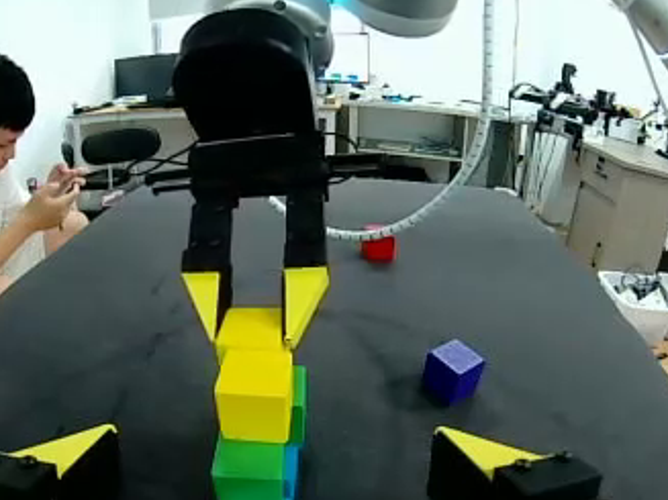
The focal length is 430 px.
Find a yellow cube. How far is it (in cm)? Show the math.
Pixel: (256, 380)
Endpoints: (253, 350), (253, 439)
Apparent size = 439 - 350 = 89 px
True size ≈ 4.1 cm
Depth = focal length * true size / apparent size = 430 * 4.1 / 89 = 19.8 cm
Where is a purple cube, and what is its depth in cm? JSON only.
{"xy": [450, 378], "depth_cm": 26.8}
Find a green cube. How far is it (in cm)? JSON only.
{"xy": [246, 466], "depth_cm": 17.4}
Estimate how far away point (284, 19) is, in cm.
18.7
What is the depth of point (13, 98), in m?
0.725
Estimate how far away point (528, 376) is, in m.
0.294
